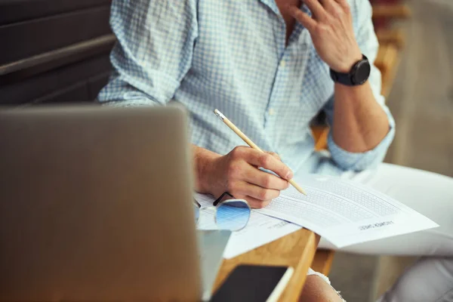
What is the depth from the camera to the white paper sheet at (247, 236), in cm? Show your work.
Opposite edges: (198, 218), (301, 228)
Physical size parallel to the image plane ≈ 12.5 cm
Size in the image = sqrt((301 - 198)^2 + (228 - 218)^2) = 103 px
Focal length ≈ 1000 px
Distance from the camera = focal length * physical size / size in the image = 1000 * 12.5 / 103 = 121.4 cm
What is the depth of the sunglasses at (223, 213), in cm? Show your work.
Opposite edges: (195, 215), (250, 215)
Physical size parallel to the image plane ≈ 6.9 cm
Size in the image = 250 - 195 = 55 px
Distance from the camera = focal length * physical size / size in the image = 1000 * 6.9 / 55 = 125.5 cm
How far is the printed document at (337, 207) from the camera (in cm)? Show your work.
Opposite edges: (259, 211), (437, 226)
Physical size parallel to the image plane ≈ 22.8 cm
Size in the image = sqrt((437 - 259)^2 + (226 - 211)^2) = 179 px
Distance from the camera = focal length * physical size / size in the image = 1000 * 22.8 / 179 = 127.4 cm
